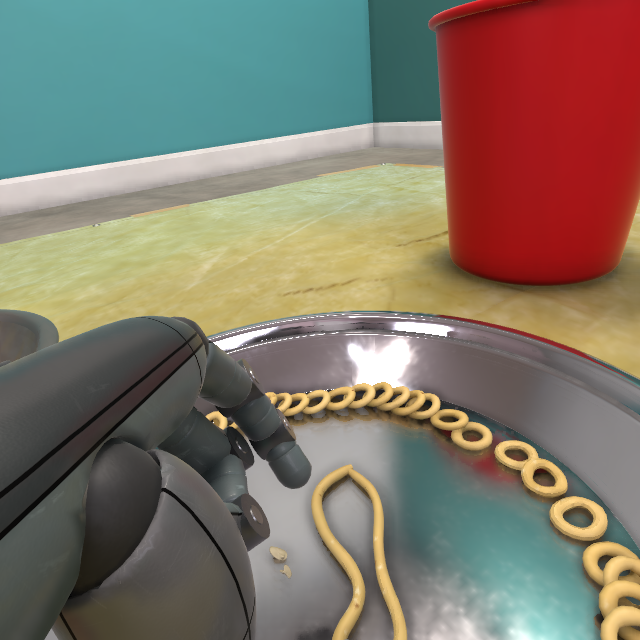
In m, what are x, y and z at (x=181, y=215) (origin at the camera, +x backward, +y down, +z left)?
(-1.108, -0.253, 0.336)

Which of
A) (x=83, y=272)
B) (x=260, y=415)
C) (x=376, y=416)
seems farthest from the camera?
(x=83, y=272)

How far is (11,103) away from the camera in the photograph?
1.298 m

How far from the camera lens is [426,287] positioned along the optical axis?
56.8cm

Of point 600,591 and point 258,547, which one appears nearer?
point 600,591

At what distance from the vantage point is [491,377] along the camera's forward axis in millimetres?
340

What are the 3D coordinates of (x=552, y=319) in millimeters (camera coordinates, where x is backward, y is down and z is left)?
(-466, -1, -237)

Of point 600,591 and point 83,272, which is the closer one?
point 600,591

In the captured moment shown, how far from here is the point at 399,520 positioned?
0.262 metres

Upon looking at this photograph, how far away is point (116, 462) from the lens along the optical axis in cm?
8.1

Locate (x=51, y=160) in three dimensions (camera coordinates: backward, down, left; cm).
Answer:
(-139.4, -48.6, 81.9)

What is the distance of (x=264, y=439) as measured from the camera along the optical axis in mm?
203

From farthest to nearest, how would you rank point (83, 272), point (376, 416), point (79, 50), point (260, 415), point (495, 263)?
point (79, 50) → point (83, 272) → point (495, 263) → point (376, 416) → point (260, 415)

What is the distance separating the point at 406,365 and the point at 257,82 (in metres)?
1.620

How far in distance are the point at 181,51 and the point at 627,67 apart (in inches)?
57.86

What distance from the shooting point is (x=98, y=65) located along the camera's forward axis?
1.387 meters

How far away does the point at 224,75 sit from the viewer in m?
1.606

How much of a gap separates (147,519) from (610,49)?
514 mm

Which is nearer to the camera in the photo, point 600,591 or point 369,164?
point 600,591

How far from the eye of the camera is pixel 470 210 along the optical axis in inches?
21.21

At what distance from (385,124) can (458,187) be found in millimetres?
1572

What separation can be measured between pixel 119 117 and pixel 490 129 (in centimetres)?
135.8

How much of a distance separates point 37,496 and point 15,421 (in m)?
0.013
